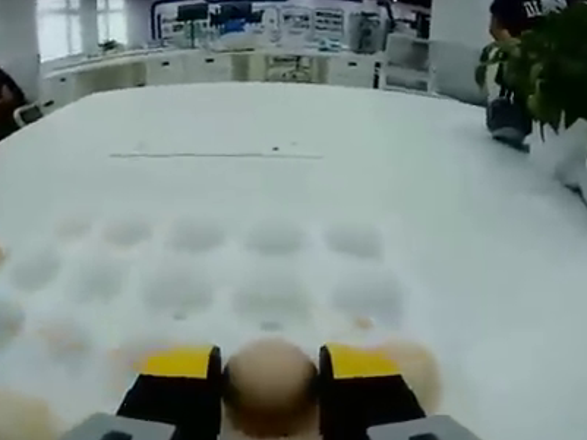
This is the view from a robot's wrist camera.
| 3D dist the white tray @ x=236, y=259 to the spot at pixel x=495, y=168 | 43.6 centimeters |
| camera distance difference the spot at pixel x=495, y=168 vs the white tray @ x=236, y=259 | 22.1 centimeters |
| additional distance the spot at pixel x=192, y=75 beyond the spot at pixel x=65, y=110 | 162.8 centimeters |
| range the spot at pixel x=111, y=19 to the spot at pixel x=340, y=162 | 711.6 centimeters |
